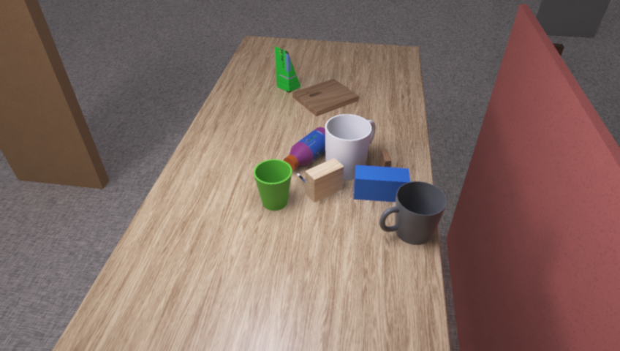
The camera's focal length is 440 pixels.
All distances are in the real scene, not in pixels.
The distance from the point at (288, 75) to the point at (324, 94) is 10.4 cm.
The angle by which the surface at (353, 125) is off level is 89°.
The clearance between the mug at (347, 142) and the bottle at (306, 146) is 1.1 cm.
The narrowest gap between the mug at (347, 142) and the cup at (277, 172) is 9.5 cm.
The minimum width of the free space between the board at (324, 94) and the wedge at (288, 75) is 2.2 cm.
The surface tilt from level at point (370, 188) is 90°.
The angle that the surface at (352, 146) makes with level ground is 89°.
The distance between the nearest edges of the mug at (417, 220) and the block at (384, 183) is 3.1 cm.
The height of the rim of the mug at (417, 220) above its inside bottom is 7.9 cm.
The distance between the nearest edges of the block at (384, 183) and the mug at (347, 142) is 1.4 cm.
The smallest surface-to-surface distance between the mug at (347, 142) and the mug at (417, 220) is 12.2 cm.
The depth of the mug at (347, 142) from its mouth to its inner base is 9.8 cm.
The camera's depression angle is 41°.
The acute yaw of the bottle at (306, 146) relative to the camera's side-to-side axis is 52°.
